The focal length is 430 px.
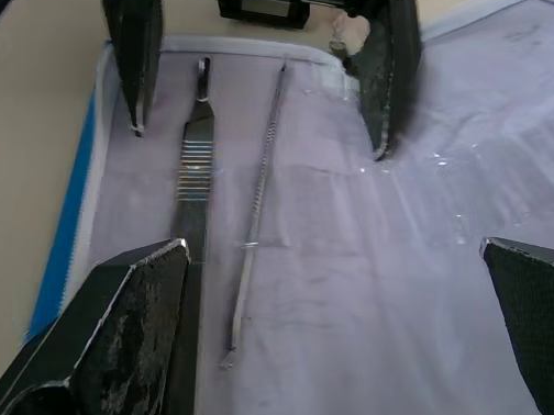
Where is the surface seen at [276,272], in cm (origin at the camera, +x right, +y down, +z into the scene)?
(0.0, 1.7, 10.9)

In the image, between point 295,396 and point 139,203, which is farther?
point 139,203

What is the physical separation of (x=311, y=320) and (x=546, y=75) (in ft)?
0.409

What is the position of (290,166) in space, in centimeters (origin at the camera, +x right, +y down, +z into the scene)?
(0.4, -1.2, 13.0)

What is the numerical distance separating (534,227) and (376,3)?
9.7 centimetres

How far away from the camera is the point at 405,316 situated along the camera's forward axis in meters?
0.102

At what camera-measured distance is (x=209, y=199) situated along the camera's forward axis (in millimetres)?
121

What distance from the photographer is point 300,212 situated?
0.120 m

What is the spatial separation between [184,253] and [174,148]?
0.124 feet

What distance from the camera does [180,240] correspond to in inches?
4.22

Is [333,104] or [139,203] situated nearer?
[139,203]

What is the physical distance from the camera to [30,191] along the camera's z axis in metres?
0.113

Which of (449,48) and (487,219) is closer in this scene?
(487,219)

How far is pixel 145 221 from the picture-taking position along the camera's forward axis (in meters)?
0.114

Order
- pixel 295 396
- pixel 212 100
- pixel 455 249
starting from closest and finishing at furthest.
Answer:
pixel 295 396 → pixel 455 249 → pixel 212 100

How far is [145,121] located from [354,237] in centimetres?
6.9

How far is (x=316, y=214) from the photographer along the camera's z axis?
4.75 inches

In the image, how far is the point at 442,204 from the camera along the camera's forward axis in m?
0.122

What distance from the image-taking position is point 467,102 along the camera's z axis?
0.143 m

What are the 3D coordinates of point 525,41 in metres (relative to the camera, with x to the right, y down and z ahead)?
(0.094, -0.063, 0.160)

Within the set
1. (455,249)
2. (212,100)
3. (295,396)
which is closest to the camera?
(295,396)

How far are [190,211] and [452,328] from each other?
72 mm
